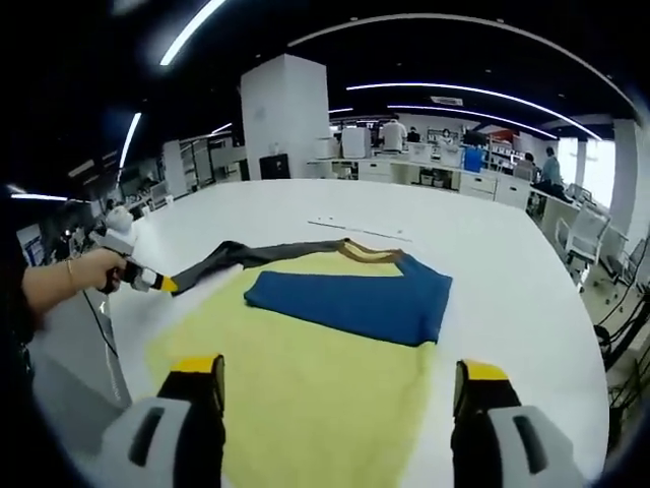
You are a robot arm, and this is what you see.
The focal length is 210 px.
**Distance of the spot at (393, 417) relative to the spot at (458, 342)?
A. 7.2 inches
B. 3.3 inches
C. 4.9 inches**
C.

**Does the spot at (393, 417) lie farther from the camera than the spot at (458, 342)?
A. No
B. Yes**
A.

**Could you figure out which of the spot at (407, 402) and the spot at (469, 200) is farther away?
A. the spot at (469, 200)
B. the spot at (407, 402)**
A.

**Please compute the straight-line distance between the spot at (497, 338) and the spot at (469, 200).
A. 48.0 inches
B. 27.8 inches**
B.

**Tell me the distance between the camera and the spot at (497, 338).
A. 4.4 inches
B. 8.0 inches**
B.

